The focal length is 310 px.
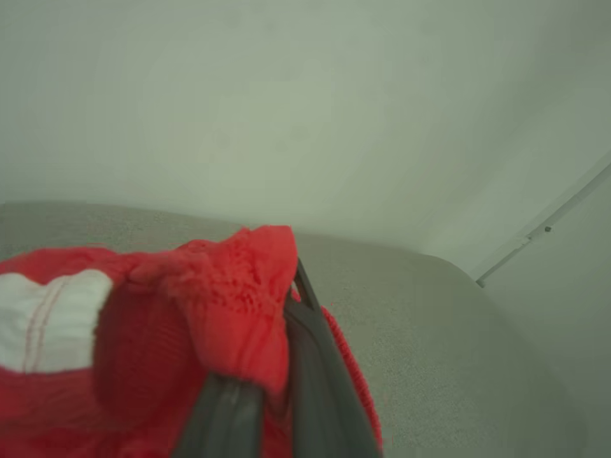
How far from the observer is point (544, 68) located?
1.580 feet

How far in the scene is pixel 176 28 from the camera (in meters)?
0.30

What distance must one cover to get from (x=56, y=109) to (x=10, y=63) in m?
0.05

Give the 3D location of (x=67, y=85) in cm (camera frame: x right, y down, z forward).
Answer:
(-23.1, -14.0, 29.3)

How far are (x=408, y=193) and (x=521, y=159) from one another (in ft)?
0.82

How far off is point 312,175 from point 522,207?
0.59m

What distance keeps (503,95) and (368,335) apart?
426mm

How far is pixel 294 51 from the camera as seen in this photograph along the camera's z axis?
1.146ft

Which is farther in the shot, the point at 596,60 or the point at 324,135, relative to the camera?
the point at 596,60

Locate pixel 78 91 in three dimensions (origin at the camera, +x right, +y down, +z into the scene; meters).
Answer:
(-0.224, -0.137, 0.299)

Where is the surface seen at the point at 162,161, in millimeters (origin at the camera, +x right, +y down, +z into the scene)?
(-177, -84, 383)

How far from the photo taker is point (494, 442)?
31.9 cm

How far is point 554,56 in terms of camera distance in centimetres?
47.2

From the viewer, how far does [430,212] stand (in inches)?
25.87

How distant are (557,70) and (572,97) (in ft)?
0.31

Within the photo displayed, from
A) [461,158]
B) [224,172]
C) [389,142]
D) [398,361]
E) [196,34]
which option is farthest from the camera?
[461,158]

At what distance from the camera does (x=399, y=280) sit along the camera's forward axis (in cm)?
49.3

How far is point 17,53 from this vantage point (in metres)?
0.26

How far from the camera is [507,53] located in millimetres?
440

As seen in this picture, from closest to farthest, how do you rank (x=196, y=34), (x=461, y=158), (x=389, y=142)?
(x=196, y=34) → (x=389, y=142) → (x=461, y=158)

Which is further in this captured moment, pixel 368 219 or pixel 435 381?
pixel 368 219

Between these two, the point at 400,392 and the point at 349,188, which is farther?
the point at 349,188

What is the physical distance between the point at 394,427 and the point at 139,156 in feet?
1.32
